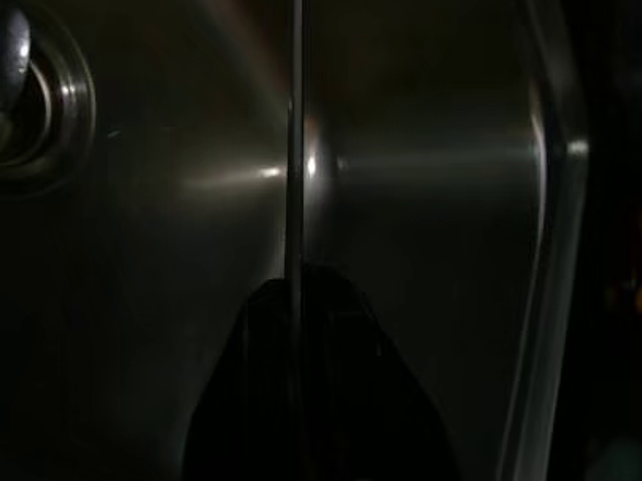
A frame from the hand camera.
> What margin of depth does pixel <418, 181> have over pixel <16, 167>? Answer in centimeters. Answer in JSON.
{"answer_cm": 11.3}
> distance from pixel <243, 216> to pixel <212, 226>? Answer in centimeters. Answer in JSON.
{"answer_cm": 2.9}
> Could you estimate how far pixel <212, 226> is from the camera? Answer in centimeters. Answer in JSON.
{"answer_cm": 42.7}
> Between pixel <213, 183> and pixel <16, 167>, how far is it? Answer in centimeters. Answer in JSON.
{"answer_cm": 14.0}
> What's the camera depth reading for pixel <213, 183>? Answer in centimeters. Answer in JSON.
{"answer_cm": 43.4}
